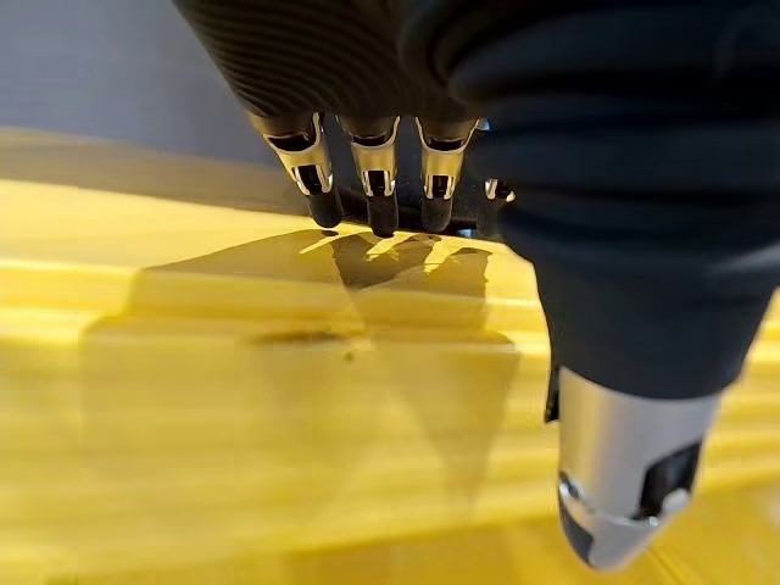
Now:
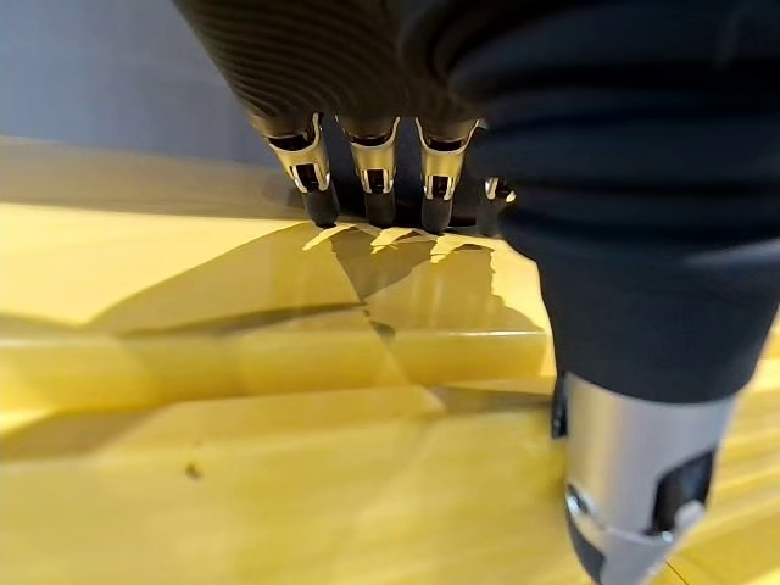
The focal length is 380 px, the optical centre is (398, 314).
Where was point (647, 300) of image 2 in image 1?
on the gripper
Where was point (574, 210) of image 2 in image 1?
on the gripper
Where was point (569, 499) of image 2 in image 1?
on the gripper
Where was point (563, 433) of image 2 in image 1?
on the gripper
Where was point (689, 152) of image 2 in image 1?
on the gripper
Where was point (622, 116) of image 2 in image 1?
on the gripper
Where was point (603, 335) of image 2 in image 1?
on the gripper
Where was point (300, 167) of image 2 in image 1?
on the gripper
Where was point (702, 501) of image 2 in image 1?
on the gripper
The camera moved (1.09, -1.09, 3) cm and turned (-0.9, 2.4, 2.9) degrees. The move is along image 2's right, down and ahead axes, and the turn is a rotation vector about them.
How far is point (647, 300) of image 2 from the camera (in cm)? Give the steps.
In image 1: it moves with the camera, so can't triangulate
Estimated depth ≈ 5.3 cm
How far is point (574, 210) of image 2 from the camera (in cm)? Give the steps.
In image 1: it moves with the camera, so can't triangulate
Estimated depth ≈ 5.5 cm
